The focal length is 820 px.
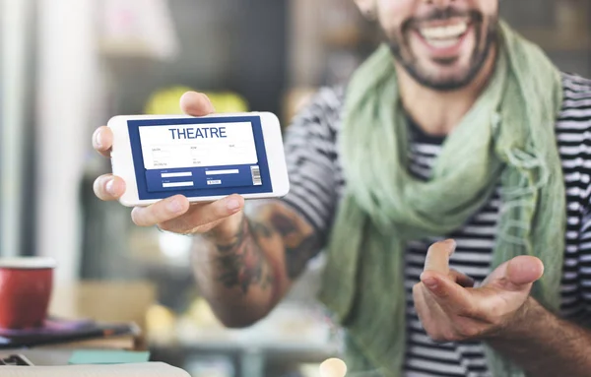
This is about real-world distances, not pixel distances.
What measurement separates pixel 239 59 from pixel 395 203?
2.04 meters

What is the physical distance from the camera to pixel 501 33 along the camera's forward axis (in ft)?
3.46

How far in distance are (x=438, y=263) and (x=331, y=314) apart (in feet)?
1.40

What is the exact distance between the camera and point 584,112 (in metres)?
1.02

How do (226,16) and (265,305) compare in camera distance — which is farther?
(226,16)

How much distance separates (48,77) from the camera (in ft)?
8.87

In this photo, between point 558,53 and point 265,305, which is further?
point 558,53

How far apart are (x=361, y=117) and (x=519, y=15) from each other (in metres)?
1.76

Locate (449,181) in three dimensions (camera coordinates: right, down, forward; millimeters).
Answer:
(195, -9, 1041)

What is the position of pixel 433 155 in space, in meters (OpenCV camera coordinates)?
(0.19, -0.05, 1.11)

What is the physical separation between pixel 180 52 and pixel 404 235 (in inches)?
84.8

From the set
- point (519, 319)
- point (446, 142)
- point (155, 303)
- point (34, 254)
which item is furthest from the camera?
point (34, 254)

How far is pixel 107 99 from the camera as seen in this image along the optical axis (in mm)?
2924

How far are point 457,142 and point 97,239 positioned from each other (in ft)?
5.73

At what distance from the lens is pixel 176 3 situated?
3088 millimetres

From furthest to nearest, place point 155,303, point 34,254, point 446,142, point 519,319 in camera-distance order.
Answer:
1. point 34,254
2. point 155,303
3. point 446,142
4. point 519,319

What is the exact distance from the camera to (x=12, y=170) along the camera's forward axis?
2.64m

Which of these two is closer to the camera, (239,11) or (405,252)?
(405,252)

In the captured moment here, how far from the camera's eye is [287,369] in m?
1.87

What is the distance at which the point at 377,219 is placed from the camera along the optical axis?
3.62 feet

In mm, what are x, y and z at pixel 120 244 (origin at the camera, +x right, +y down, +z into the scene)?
(-561, 180, 2635)

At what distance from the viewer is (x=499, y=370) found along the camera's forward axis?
1.00 meters

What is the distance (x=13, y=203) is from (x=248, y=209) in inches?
70.1
